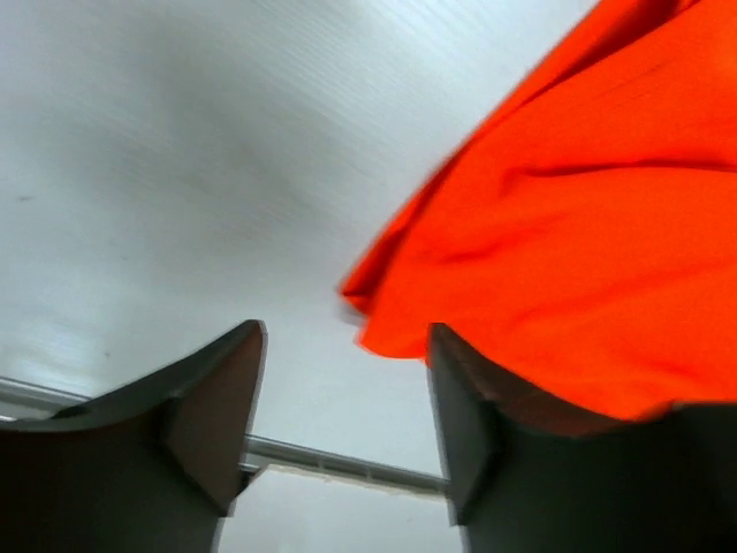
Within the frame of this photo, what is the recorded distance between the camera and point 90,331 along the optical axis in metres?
0.25

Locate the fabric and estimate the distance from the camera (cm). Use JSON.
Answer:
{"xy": [576, 229], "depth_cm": 23.4}

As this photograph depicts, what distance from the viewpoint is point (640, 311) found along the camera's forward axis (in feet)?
0.91

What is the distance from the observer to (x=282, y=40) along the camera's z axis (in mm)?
164

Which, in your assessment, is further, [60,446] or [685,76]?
[685,76]

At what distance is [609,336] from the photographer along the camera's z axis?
28.8 cm

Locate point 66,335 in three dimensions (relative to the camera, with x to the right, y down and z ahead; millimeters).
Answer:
(-163, 30, 248)

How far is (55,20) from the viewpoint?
0.15m

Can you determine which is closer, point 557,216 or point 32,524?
point 32,524

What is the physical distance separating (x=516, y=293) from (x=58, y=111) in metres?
0.23

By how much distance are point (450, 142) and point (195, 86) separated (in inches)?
4.24

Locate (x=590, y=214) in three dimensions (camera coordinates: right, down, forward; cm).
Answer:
(11.7, -3.3, 22.8)

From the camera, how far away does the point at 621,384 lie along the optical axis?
0.32 metres

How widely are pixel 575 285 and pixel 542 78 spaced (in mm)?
126

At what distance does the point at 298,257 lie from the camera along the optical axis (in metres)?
0.23

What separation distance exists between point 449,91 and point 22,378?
28.7cm

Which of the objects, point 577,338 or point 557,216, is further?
point 577,338

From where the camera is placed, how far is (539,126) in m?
0.20
